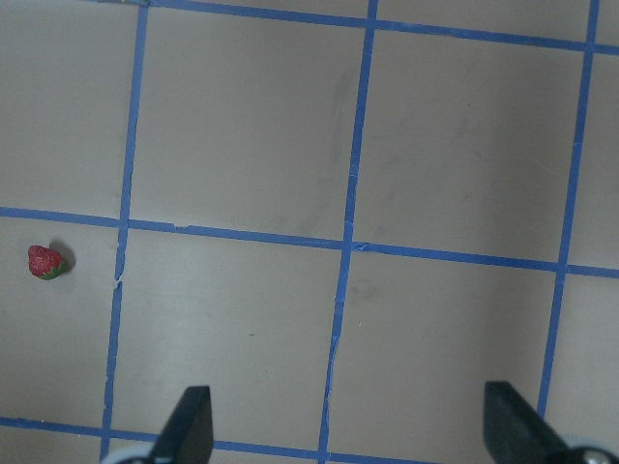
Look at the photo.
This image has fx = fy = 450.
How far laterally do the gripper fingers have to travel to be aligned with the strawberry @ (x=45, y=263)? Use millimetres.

287 mm to the left

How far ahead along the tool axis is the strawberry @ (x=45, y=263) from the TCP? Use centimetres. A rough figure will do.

approximately 30 cm

